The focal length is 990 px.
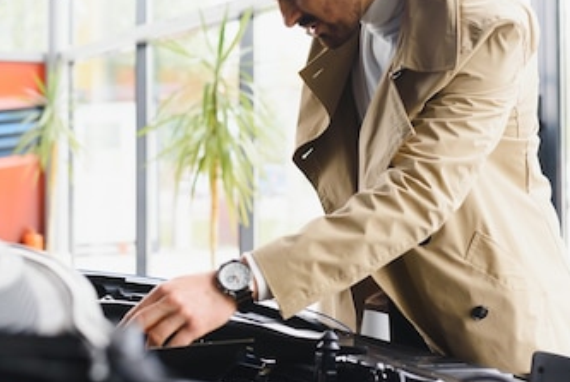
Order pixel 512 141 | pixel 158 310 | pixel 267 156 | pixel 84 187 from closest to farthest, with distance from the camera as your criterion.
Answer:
pixel 158 310 < pixel 512 141 < pixel 267 156 < pixel 84 187

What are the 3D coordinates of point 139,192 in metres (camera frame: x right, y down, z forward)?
(-1.07, 0.01, 7.25)

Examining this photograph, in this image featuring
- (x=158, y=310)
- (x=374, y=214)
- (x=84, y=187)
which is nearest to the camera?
(x=158, y=310)

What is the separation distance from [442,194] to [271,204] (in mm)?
4117

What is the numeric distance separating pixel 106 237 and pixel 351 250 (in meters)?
6.90

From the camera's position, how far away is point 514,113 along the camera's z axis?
1831mm

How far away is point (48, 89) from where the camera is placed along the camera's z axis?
8233mm

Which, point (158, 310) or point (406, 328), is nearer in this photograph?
point (158, 310)

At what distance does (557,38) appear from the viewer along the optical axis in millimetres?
3724

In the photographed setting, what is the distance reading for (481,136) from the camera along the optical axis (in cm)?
162

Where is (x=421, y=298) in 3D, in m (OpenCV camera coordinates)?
(0.23, 0.18, 1.71)

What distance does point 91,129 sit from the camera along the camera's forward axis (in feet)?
26.9

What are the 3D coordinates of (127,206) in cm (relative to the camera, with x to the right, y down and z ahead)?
(-124, 12, 771)

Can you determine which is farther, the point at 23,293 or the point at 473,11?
the point at 473,11

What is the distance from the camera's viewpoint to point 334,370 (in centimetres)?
133

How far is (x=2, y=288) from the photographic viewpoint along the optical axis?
75 centimetres

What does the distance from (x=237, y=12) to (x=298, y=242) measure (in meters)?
4.37

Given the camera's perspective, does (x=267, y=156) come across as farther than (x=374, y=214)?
Yes

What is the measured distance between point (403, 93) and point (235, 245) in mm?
4148

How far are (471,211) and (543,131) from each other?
2.24m

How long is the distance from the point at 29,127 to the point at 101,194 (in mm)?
953

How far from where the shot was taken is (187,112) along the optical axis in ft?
17.8

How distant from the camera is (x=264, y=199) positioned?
5648mm
